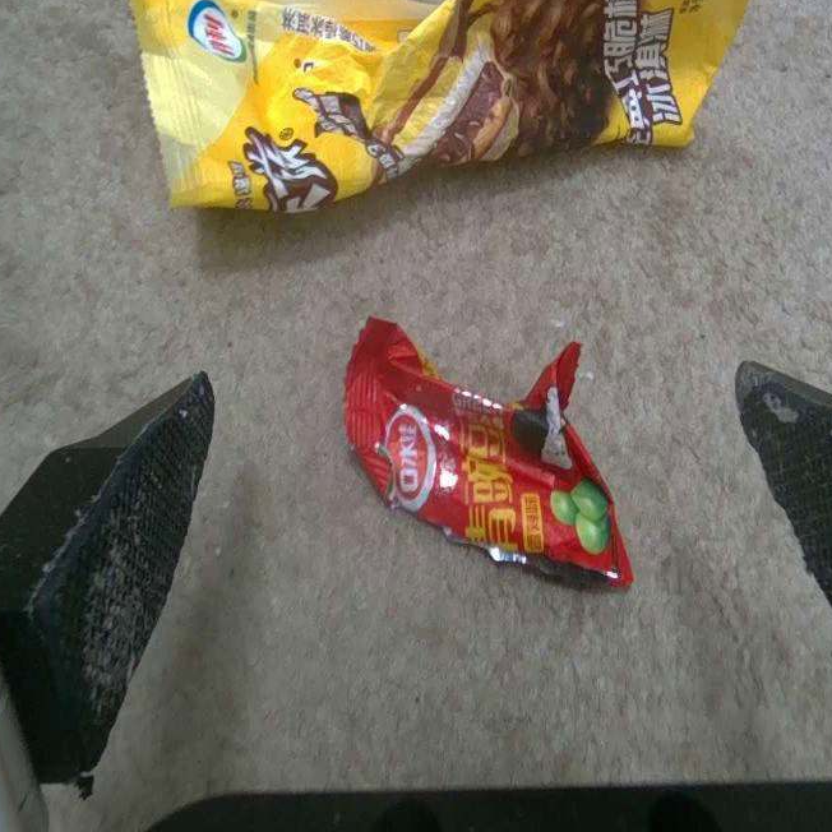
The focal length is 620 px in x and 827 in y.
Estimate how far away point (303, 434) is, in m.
0.15
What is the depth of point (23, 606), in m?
0.07
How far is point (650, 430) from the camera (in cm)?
17.3
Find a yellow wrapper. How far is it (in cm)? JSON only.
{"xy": [444, 81], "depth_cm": 18.7}
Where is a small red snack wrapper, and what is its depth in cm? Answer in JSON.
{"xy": [482, 476], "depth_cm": 14.6}
